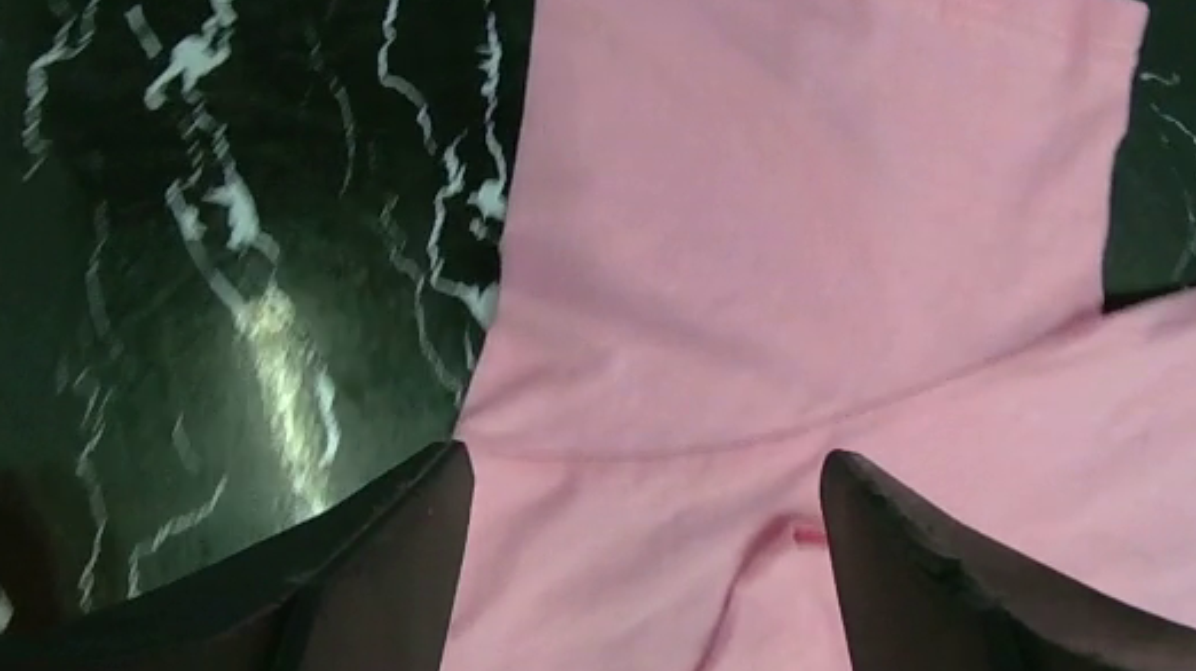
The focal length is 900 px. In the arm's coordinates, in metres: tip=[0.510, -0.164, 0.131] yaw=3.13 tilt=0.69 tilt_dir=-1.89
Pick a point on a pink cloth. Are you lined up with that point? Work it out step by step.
Pink cloth: pixel (807, 227)
Going straight down, the gripper lands at: (555, 334)
Gap right in the image ≈ 0.074 m
Gap up in the image ≈ 0.030 m
Image right, in the arm's axes = (cos(yaw), sin(yaw)) = (cos(3.13), sin(3.13)) = (-1.000, 0.012)
Image up, in the arm's axes = (-sin(yaw), cos(yaw)) = (-0.012, -1.000)
Move = gap right · image right + gap up · image up = 0.074 · (-1.000, 0.012) + 0.030 · (-0.012, -1.000) = (-0.074, -0.029) m
Goal = tip + move = (0.510, -0.164) + (-0.074, -0.029) = (0.436, -0.193) m
Length of the move = √((-0.074)² + (-0.029)²) = 0.079 m
Lined up (within 0.02 m)? 0.079 ≥ 0.02, so no
